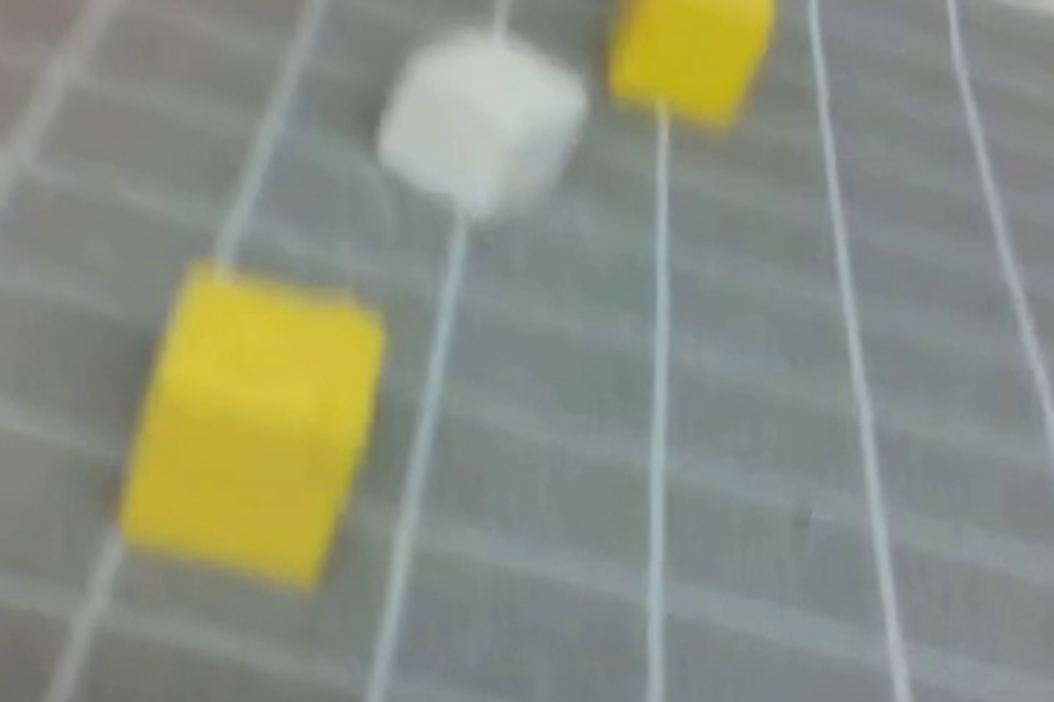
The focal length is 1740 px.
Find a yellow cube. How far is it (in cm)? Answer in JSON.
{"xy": [249, 447], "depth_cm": 27.8}
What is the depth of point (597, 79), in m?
0.466
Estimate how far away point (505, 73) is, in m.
0.397
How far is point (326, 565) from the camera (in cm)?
30.3
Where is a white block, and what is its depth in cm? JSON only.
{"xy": [485, 116], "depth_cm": 38.4}
